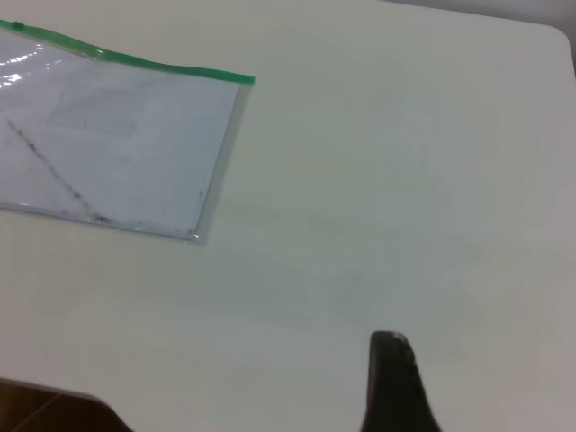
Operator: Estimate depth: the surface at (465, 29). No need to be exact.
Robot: 29 inches
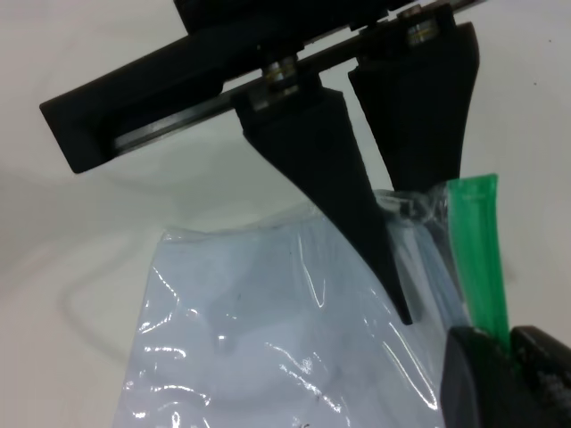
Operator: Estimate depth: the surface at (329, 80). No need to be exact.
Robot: 15 inches
